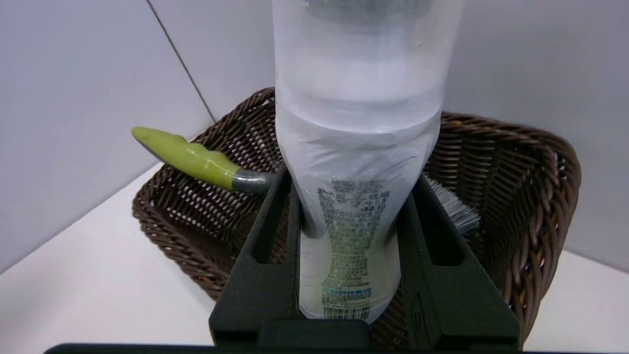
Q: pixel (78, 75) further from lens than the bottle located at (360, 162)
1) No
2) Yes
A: 2) Yes
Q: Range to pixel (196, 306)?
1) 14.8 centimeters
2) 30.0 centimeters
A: 2) 30.0 centimeters
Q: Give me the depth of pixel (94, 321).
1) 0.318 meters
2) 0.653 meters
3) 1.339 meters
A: 1) 0.318 meters
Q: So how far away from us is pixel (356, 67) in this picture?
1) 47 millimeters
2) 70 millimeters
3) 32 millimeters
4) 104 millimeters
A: 2) 70 millimeters
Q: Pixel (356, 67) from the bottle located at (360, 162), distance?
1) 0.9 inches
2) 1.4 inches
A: 1) 0.9 inches
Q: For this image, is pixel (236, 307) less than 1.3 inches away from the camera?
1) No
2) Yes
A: 1) No
